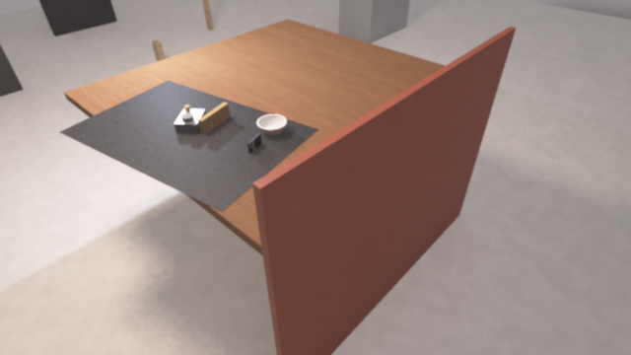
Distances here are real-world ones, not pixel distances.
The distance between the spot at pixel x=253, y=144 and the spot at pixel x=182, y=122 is 22.7 centimetres.
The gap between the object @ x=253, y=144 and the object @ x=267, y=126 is 2.3 centimetres.
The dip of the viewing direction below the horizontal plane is 39°.
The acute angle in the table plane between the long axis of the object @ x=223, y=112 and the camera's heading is 29°.
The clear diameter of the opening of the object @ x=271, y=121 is 7.3 centimetres.
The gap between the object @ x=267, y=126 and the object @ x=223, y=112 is 11.7 centimetres.
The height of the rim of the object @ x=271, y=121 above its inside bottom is 2.5 centimetres.
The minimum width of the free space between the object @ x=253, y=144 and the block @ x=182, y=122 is 17.8 centimetres.
